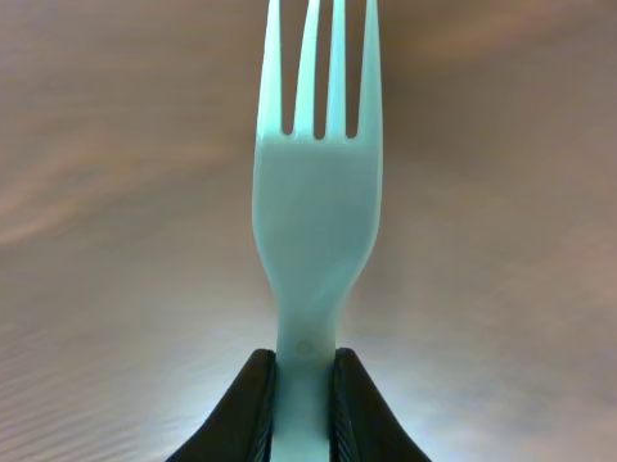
* **more distant of the surface at column 241, row 439 / the surface at column 14, row 227:** surface at column 14, row 227
* **the surface at column 167, row 81 distance from lens (millimeters):** 214
* **estimated 3D distance, the surface at column 241, row 439 to the surface at column 167, row 81 (millimeters):** 197
